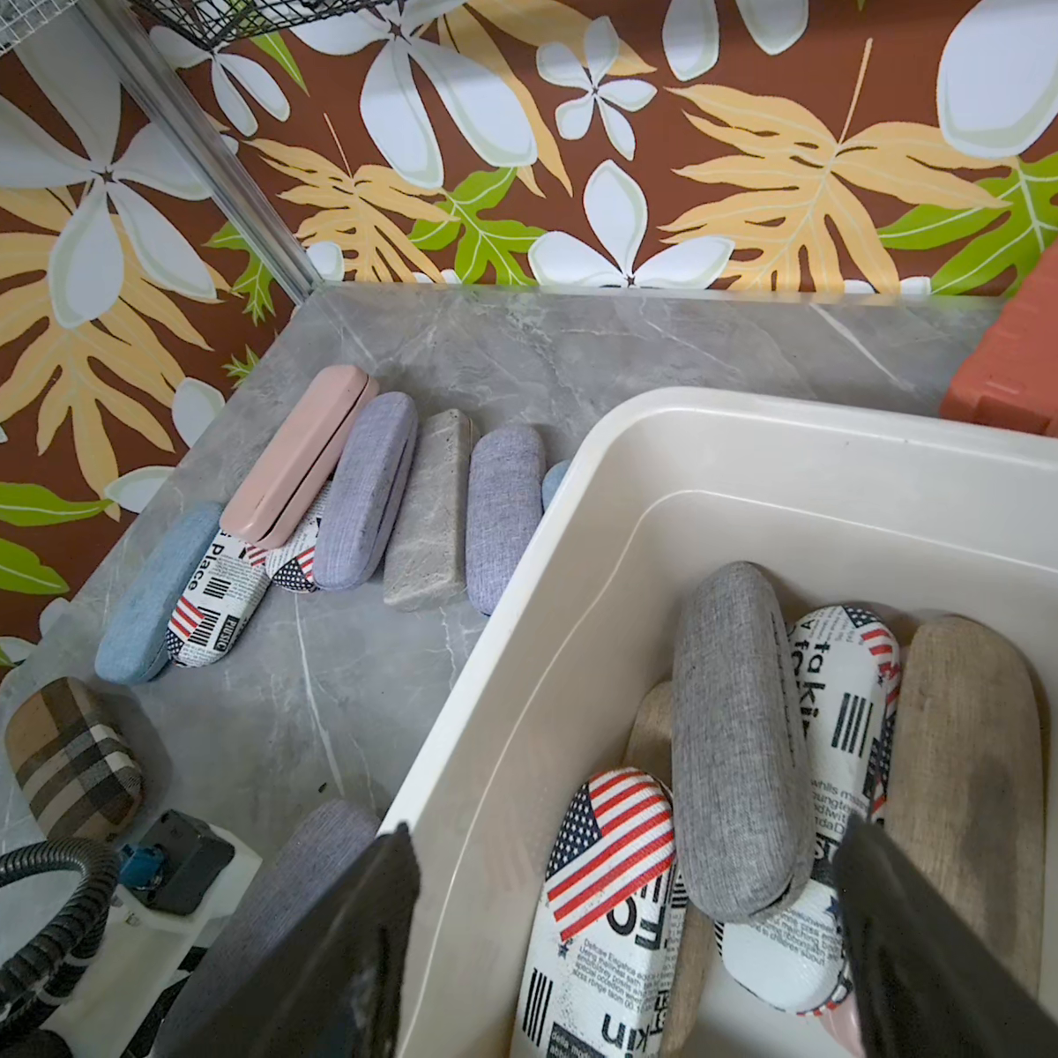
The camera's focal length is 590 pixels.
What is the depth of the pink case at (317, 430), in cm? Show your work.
Real span ≈ 15.8 cm
Edges: (246, 539), (359, 369)
Span in the image = √((359 - 246)² + (539 - 369)²) = 204 px
Distance = focal length × real span / span in the image = 590 × 15.8 / 204 = 45.7 cm
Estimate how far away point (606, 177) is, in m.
0.534
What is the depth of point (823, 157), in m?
0.453
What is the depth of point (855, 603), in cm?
30.5
